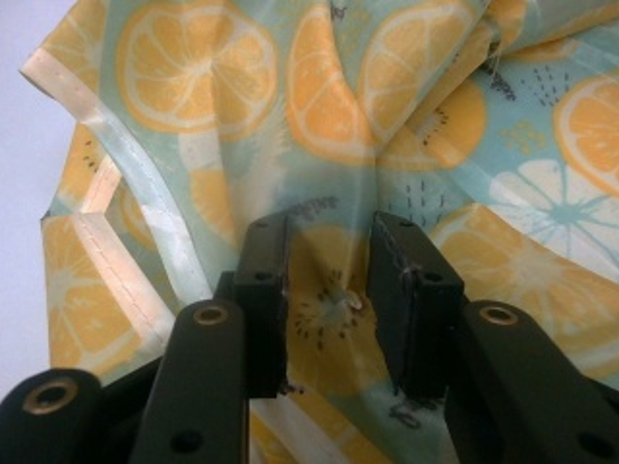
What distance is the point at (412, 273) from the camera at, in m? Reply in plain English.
Measured from the camera, the point at (412, 273) is 0.075 metres away.
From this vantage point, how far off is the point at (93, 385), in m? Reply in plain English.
Relative to the camera, the point at (93, 385) sits at a depth of 0.056 metres.
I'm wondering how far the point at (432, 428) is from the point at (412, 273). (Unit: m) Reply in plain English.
In the real scene, the point at (412, 273) and the point at (432, 428) are separated by 0.033 metres, point to point.
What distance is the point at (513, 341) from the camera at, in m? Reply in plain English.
The point at (513, 341) lies at roughly 0.063 metres from the camera.
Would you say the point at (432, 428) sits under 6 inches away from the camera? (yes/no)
yes
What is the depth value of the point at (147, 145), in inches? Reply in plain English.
The point at (147, 145) appears at a camera distance of 4.7 inches.
